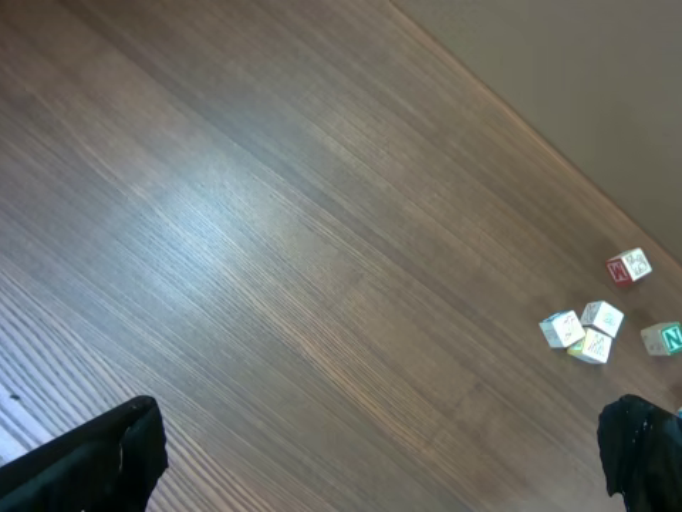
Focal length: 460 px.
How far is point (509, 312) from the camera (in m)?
0.514
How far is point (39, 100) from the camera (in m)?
0.460
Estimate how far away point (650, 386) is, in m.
0.530
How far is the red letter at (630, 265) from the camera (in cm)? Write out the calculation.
Actual size ≈ 4.3 cm
Endpoints: (612, 275), (647, 257)
Size in pixels = sqrt((647 - 612)^2 + (275 - 257)^2) = 39 px
Depth = focal length * actual size / size in pixels = 460 * 4.3 / 39 = 50.7 cm
